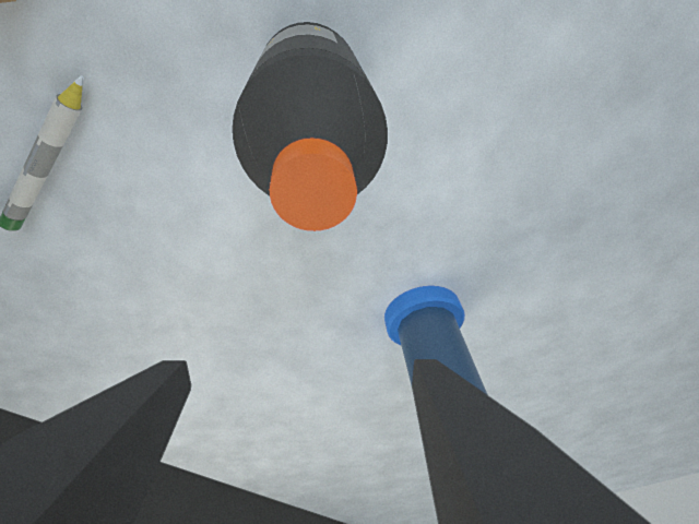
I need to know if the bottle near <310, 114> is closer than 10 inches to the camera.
Yes.

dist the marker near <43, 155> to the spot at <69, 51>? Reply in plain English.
A straight line from the marker near <43, 155> to the spot at <69, 51> would be 2.8 inches long.

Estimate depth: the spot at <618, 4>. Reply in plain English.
Looking through the camera, the spot at <618, 4> is about 8.8 inches away.

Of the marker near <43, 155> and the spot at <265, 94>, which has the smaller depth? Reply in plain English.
In this photo, of the marker near <43, 155> and the spot at <265, 94>, the one closer to the camera is the spot at <265, 94>.

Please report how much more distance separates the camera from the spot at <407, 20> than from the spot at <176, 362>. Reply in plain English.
The extra depth of the spot at <407, 20> over the spot at <176, 362> is 4.9 inches.

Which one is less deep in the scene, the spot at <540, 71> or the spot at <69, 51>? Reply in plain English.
Between the spot at <540, 71> and the spot at <69, 51>, the one that comes first in depth is the spot at <69, 51>.

